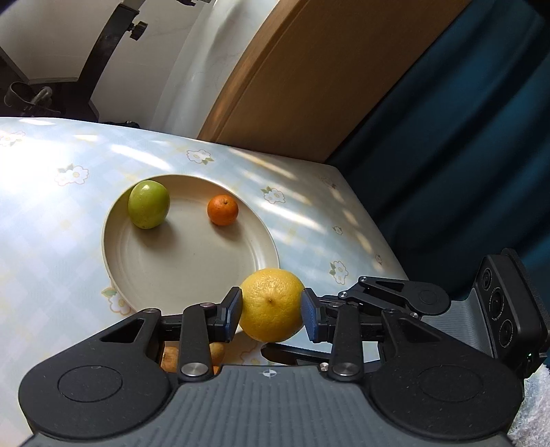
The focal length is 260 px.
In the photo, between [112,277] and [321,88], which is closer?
[112,277]

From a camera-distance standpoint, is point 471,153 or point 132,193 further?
point 471,153

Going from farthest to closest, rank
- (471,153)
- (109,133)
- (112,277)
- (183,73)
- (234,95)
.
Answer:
1. (183,73)
2. (471,153)
3. (234,95)
4. (109,133)
5. (112,277)

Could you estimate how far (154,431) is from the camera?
37mm

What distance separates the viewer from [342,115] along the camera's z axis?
1.707 feet

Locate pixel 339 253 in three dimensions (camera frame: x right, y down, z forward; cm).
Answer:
(11.7, 3.5, 43.1)

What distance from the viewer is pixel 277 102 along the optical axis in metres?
0.436

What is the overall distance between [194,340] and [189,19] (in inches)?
38.92

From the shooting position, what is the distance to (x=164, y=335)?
9.1 cm

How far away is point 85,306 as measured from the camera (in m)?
0.177

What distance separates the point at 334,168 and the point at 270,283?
567 millimetres

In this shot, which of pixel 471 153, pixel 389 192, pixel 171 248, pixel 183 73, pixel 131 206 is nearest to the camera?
pixel 131 206

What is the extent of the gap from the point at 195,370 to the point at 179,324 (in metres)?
0.036

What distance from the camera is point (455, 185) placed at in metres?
0.475

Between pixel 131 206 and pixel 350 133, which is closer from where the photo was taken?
pixel 131 206

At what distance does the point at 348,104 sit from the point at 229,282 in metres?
0.451

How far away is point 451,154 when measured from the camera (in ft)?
1.546

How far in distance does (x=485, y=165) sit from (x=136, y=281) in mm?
668

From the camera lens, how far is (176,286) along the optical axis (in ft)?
0.787

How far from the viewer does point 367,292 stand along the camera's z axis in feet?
0.695

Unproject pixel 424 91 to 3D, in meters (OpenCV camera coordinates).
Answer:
(0.365, -0.337, 0.465)

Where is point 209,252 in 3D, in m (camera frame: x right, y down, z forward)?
(-0.070, 0.021, 0.287)

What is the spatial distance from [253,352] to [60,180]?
29.5 centimetres
